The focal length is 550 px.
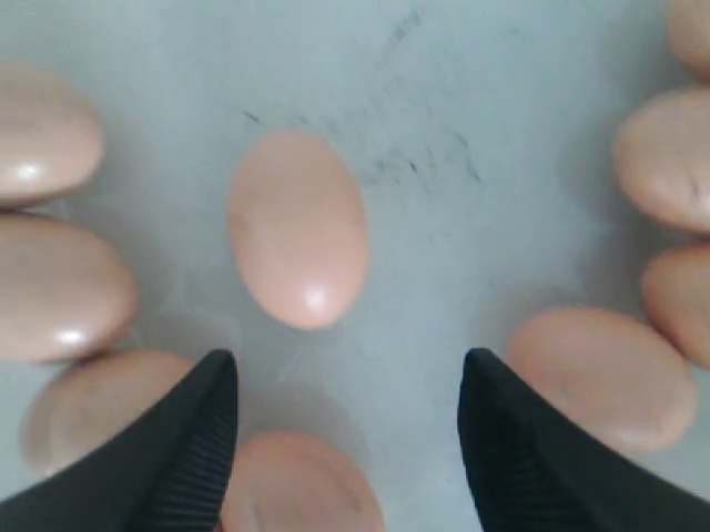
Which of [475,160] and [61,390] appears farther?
[475,160]

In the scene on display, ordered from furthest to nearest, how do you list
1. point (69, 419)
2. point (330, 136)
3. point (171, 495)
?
point (330, 136) > point (69, 419) > point (171, 495)

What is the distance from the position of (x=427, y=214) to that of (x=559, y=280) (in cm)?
5.7

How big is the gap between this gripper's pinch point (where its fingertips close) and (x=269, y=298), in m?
0.049

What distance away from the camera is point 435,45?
7.90 inches

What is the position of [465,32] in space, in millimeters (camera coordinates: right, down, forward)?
(41, -77, 201)

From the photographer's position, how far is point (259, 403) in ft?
0.677

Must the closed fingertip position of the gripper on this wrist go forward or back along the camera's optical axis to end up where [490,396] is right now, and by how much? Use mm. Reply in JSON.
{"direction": "back", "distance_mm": 24}

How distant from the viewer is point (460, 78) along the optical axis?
20.2cm

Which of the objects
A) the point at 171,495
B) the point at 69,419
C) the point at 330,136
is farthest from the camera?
the point at 330,136

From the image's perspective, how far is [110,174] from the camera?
19.8 cm

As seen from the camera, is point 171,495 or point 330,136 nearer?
point 171,495

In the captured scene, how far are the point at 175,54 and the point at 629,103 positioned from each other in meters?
0.168

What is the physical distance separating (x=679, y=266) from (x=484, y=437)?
116 mm

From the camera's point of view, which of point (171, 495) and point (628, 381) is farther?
point (628, 381)

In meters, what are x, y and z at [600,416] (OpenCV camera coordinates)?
(0.076, 0.053, 0.170)

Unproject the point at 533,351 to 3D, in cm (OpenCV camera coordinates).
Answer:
(5.9, 3.6, 18.1)

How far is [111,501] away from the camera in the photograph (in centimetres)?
6.5

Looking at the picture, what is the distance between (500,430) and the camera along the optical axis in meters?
0.092

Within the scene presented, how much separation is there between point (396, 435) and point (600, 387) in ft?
0.254

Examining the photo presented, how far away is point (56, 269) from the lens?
0.157 m

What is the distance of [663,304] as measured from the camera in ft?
0.586

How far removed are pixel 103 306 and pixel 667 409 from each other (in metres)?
0.173

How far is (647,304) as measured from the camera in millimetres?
184

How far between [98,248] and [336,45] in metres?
0.107

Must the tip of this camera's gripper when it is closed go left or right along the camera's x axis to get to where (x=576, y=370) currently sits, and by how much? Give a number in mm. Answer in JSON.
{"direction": "right", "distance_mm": 71}

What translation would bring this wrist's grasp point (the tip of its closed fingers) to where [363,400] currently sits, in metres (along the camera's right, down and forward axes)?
(0.004, 0.028, 0.089)
